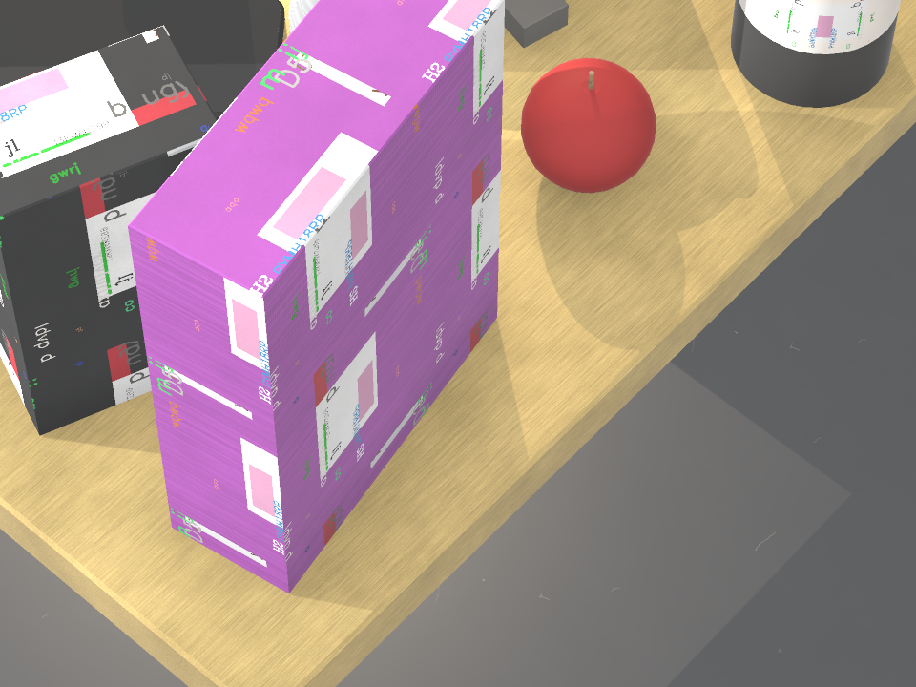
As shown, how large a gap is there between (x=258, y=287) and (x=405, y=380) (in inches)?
7.80

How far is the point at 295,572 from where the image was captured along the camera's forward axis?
131.0cm

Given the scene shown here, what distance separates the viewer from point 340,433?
50.31 inches

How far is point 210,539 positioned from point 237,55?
0.863 ft

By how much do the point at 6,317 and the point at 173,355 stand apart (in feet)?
0.42

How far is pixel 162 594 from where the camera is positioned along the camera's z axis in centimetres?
131.7

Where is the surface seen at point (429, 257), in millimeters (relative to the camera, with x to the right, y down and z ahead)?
(-12, -35, 1274)

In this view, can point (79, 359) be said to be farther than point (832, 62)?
No

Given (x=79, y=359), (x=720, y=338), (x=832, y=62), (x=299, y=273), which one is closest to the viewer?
(x=299, y=273)

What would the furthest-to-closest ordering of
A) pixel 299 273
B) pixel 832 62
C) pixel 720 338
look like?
pixel 720 338 > pixel 832 62 > pixel 299 273

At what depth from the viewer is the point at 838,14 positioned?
140.4 centimetres

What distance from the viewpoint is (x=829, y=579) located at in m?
2.18

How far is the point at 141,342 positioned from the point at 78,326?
39 millimetres

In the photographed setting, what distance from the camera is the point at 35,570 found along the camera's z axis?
218.4 cm

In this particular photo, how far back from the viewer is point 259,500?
1.26 m

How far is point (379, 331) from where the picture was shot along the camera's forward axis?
1.26 meters

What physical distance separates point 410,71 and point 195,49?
0.30 metres

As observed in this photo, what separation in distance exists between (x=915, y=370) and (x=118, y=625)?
1061 mm

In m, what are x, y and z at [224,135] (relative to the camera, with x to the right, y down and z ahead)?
(-0.088, -0.078, 1.172)

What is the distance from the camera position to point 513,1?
1476 millimetres

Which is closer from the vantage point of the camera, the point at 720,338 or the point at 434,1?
the point at 434,1

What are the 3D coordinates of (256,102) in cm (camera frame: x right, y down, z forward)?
(-7.6, -9.1, 118.0)

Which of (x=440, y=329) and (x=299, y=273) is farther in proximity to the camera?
(x=440, y=329)
